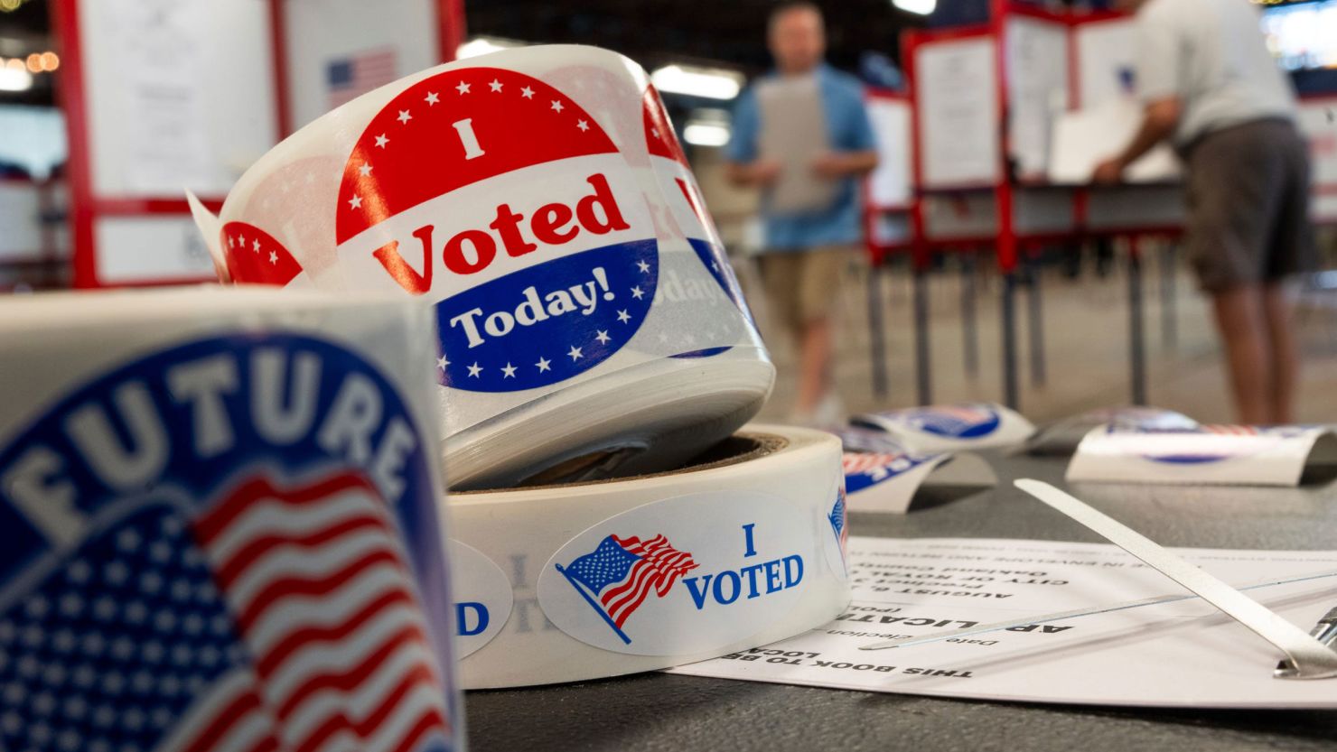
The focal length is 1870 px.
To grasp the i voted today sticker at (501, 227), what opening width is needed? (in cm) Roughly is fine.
6 centimetres
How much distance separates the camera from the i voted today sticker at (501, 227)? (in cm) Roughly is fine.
31 centimetres
